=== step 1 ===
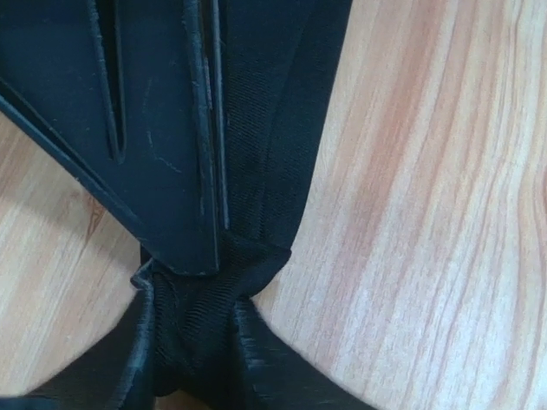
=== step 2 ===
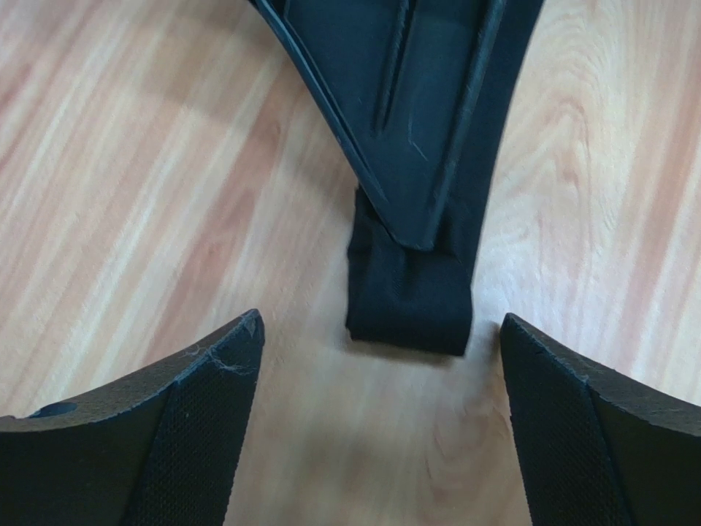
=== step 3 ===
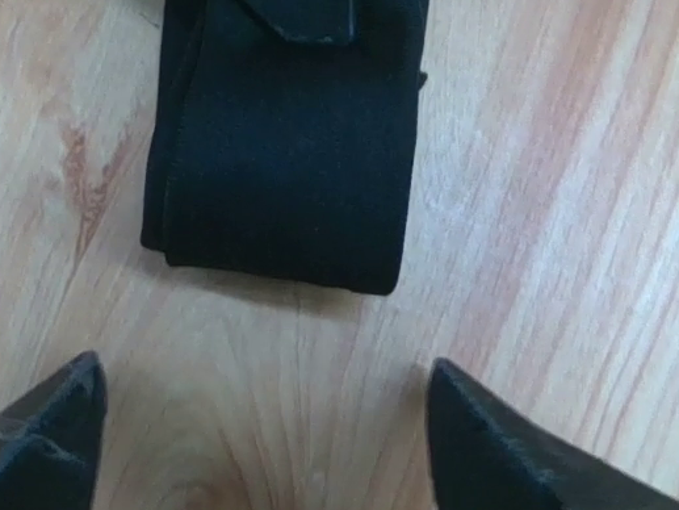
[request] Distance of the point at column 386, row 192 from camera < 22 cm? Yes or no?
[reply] Yes.
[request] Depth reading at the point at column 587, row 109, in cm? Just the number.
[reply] 16.3
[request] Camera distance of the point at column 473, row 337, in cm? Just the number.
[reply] 15.7
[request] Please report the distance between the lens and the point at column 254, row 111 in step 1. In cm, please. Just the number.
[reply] 17.0
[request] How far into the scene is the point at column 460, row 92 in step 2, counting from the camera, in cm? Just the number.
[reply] 13.2
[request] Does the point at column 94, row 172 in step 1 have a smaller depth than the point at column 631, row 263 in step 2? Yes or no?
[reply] Yes.
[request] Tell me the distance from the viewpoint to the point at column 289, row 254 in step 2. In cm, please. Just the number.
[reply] 16.2
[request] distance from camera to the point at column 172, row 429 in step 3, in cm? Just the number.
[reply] 15.1
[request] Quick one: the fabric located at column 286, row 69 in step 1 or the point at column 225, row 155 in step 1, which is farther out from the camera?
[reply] fabric located at column 286, row 69 in step 1
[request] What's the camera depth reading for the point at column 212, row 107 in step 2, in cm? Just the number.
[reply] 17.9
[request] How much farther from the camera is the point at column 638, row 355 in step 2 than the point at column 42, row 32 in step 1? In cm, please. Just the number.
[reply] 2.2
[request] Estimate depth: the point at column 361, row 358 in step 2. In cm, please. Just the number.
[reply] 15.2
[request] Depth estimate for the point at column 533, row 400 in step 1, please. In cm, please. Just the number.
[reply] 14.8
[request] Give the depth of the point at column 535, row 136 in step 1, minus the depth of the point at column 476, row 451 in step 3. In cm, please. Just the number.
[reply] 6.0
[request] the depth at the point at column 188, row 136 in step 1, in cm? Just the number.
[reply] 12.5
